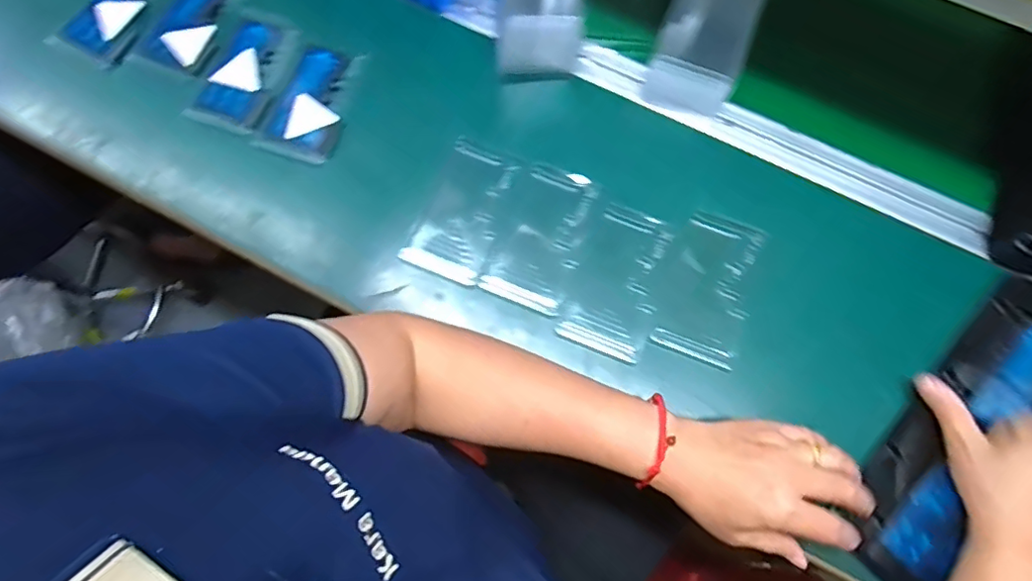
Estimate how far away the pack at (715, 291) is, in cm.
47.5
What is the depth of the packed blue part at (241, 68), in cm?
53.3
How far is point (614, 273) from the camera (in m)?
0.468
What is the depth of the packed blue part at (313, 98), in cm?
52.0
